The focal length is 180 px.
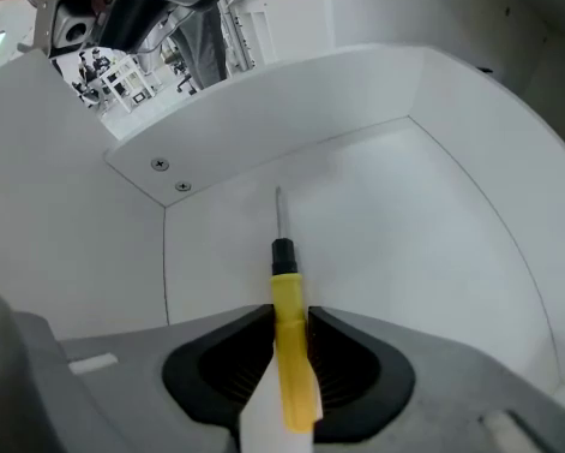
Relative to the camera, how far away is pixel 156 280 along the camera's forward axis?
0.135 meters

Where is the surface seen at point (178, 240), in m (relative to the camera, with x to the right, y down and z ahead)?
(-0.095, 0.014, 0.154)

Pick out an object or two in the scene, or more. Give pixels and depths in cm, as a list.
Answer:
- screwdriver [288, 281]: 11.0 cm
- drawer [430, 251]: 10.3 cm

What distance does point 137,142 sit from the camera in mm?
106

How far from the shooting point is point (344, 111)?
12.9 cm

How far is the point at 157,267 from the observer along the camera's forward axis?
0.461 ft

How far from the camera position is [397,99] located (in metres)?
0.125

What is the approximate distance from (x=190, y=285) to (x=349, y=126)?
0.631 ft

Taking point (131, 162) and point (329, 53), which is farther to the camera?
point (131, 162)

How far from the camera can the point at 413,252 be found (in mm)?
107

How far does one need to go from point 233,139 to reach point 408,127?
0.169 metres

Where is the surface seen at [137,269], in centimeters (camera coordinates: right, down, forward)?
(-11.4, 3.4, 12.0)

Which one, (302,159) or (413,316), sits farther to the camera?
(302,159)

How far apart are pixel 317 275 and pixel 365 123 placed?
0.141 m

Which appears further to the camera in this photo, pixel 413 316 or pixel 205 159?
pixel 205 159

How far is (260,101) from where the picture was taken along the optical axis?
0.110m

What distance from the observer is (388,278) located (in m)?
0.106

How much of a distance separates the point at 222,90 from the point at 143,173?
0.093 metres
